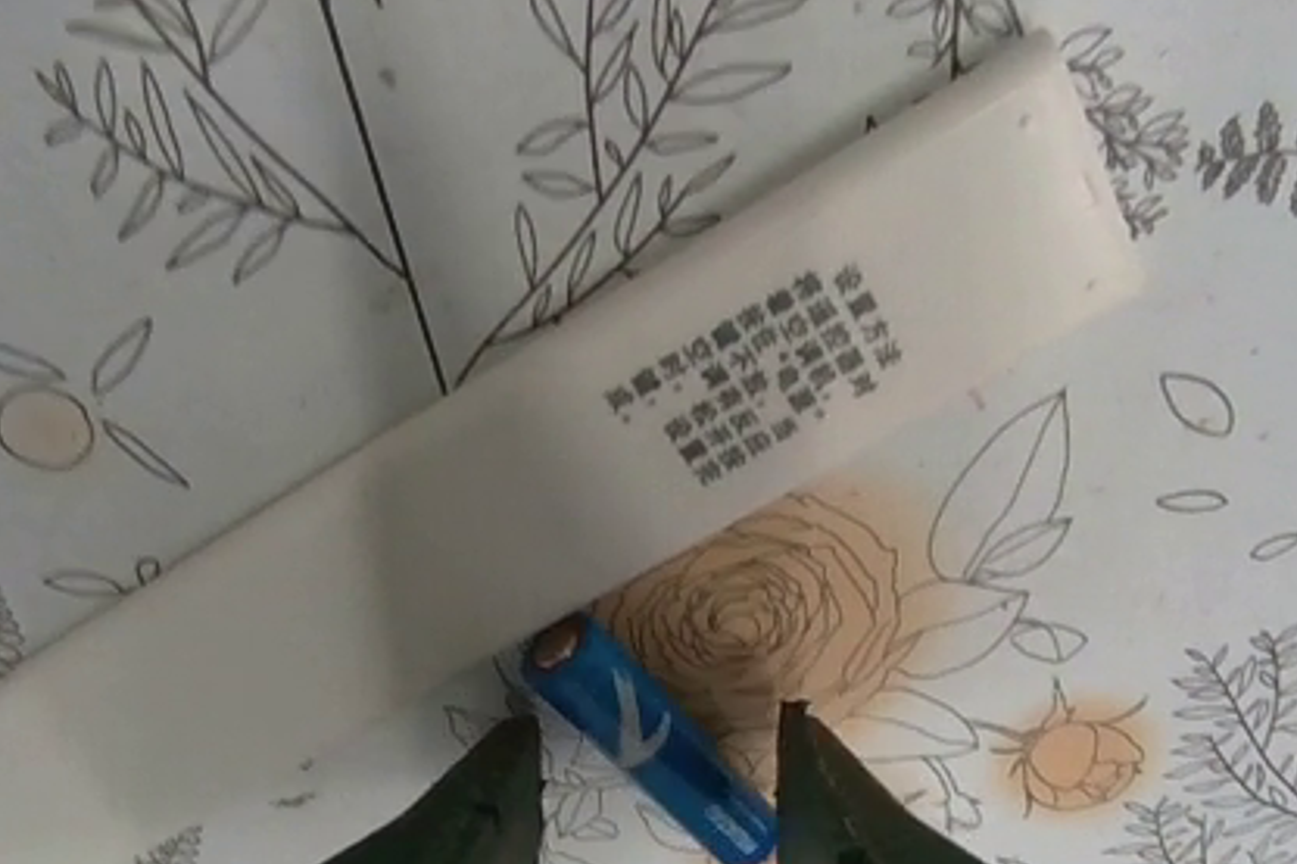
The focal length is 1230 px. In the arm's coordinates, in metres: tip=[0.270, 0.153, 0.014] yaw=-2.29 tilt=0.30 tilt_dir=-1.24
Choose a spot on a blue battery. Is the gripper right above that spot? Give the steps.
Blue battery: at (581, 669)
Going straight down, the gripper lands at: (657, 738)
Error right in the picture: about -0.009 m
Error up in the picture: about 0.015 m
Picture right, in the arm's axes = (cos(yaw), sin(yaw)) = (cos(-2.29), sin(-2.29)) = (-0.659, -0.752)
Picture up, in the arm's axes = (-sin(yaw), cos(yaw)) = (0.752, -0.659)
Move = error right * picture right + error up * picture up = -0.009 * (-0.659, -0.752) + 0.015 * (0.752, -0.659) = (0.017, -0.003) m
Target = tip + move = (0.270, 0.153) + (0.017, -0.003) = (0.287, 0.150) m
Distance to move = sqrt(0.017^2 + (-0.003)^2) = 0.017 m
Lined up (within 0.02 m)? 0.017 < 0.02, so yes
